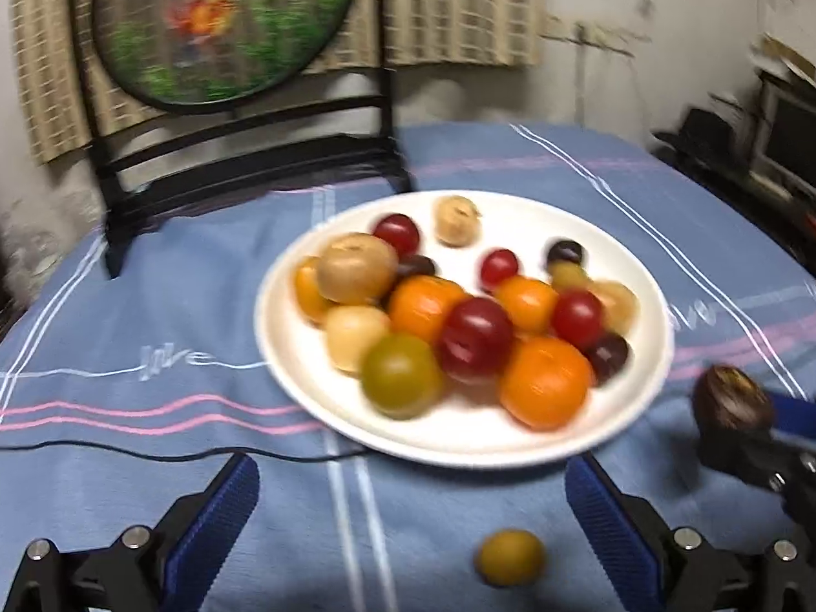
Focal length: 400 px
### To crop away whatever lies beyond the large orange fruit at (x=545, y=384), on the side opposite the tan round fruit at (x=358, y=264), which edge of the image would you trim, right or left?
Right.

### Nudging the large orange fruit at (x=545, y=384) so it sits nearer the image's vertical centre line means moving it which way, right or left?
Left.

